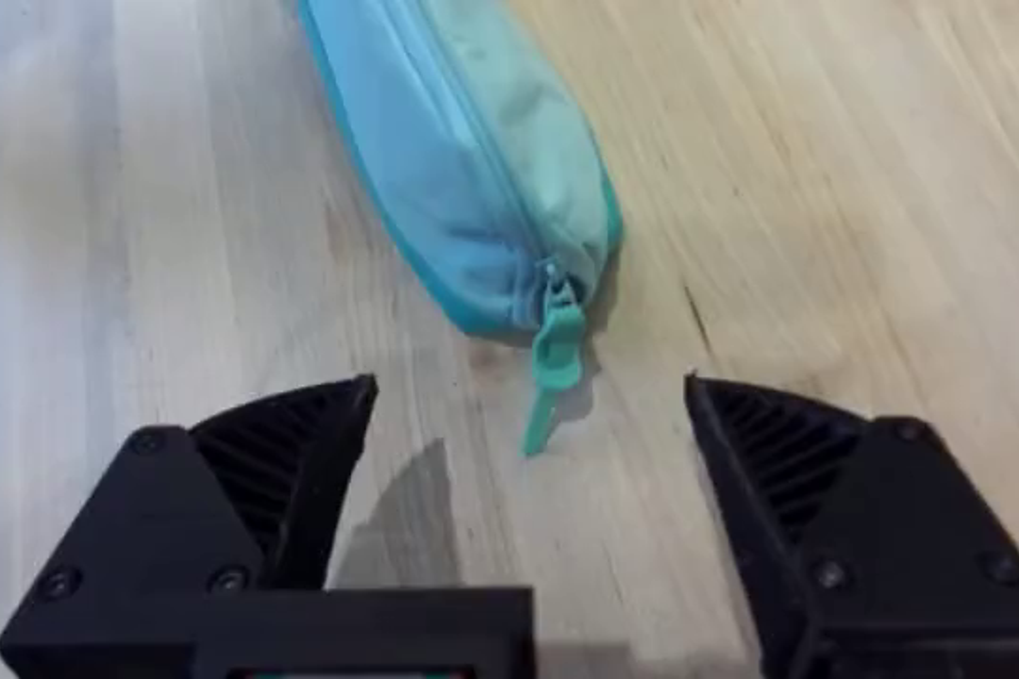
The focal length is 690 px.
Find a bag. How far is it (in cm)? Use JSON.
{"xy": [461, 119], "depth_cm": 20.1}
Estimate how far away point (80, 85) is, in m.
0.35
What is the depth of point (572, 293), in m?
0.23
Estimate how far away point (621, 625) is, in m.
0.23
